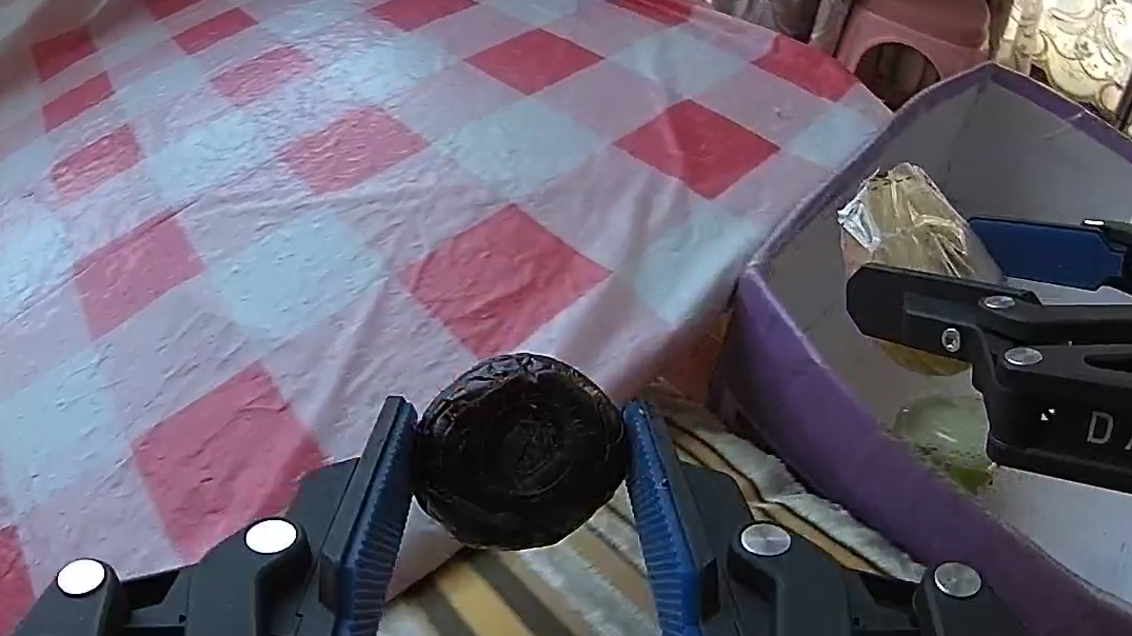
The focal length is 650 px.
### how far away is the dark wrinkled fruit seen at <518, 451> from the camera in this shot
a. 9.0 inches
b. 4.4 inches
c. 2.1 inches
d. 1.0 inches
b.

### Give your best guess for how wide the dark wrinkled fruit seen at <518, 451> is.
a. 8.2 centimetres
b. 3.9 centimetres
b.

